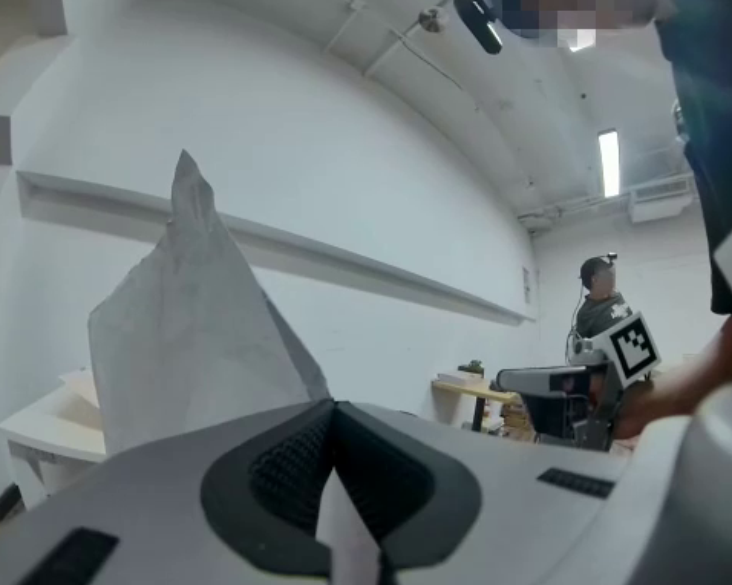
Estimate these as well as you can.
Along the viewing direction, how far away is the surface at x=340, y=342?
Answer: 1.29 meters
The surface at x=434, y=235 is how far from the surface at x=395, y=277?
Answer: 0.47 meters
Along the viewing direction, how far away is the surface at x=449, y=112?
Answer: 1.90 meters
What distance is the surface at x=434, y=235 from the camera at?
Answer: 1.73 meters
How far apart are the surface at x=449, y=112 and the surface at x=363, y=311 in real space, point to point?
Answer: 2.11 meters
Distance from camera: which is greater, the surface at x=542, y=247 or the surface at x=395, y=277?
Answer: the surface at x=542, y=247
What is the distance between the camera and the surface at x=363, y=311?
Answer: 1.41 meters
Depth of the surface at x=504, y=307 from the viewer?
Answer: 2.58 meters
